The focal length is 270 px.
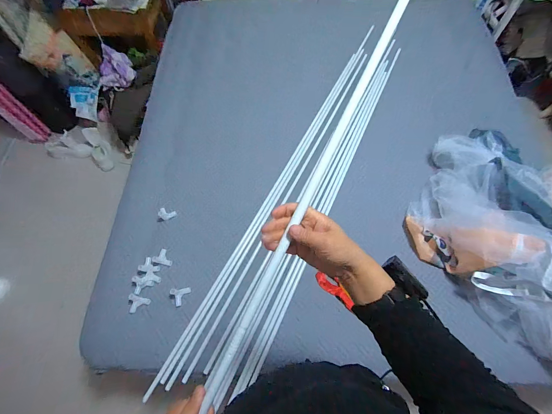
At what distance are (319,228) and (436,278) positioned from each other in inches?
30.80

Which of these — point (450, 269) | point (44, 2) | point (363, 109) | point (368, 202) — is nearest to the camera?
point (450, 269)

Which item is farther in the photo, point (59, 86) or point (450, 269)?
point (59, 86)

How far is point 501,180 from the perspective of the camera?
83.5cm

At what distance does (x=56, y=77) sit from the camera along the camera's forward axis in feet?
5.682

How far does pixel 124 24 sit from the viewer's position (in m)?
1.642

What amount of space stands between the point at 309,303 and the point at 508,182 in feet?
2.355

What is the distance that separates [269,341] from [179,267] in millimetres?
405

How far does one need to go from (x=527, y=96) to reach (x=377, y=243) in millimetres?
1837

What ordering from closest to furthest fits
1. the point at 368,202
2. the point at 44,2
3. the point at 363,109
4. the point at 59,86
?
the point at 368,202, the point at 363,109, the point at 44,2, the point at 59,86

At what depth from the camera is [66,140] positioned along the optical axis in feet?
5.784

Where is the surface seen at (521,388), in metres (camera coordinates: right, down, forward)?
(1.098, 0.812, 1.211)

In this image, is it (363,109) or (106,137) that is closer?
(363,109)

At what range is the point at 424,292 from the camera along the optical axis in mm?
405

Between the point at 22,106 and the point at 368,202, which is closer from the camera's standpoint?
the point at 368,202

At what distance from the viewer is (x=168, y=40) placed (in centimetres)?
150.0

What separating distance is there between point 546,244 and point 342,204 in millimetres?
606

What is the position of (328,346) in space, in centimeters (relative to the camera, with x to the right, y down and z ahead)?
(16.0, 41.9, 81.7)

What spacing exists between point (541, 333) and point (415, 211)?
1.590ft

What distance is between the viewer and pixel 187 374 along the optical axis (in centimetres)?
83.1

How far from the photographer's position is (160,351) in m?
0.915

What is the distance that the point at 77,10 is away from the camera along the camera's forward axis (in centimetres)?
152.8

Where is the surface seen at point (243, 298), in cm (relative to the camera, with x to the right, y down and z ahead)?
(-11.1, 31.3, 92.7)
